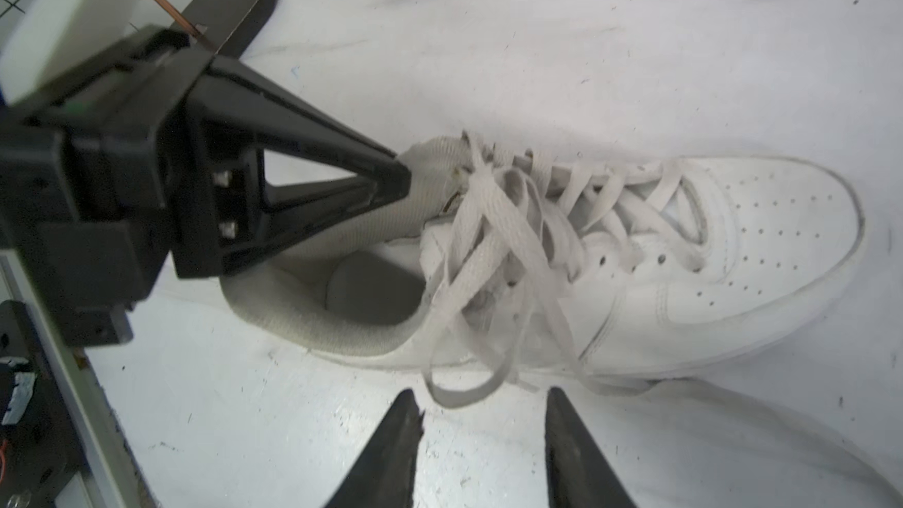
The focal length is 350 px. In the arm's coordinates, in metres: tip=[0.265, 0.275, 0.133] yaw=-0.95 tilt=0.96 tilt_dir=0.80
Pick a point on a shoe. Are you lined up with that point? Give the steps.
Shoe: pixel (616, 274)
Going straight down, the gripper lands at: (533, 404)
Offset right in the picture ≈ 0.048 m
Offset up in the picture ≈ 0.049 m
Picture right, in the arm's axes = (cos(yaw), sin(yaw)) = (cos(-0.95), sin(-0.95)) = (0.582, -0.813)
Picture up, in the arm's axes = (-sin(yaw), cos(yaw)) = (0.813, 0.582)
Move = offset right × picture right + offset up × picture up = 0.048 × (0.582, -0.813) + 0.049 × (0.813, 0.582) = (0.068, -0.011) m
Target = tip + move = (0.265, 0.275) + (0.068, -0.011) = (0.333, 0.264) m
Distance to move = √(0.068² + (-0.011)²) = 0.069 m
Lined up (within 0.02 m)? 0.069 ≥ 0.02, so no
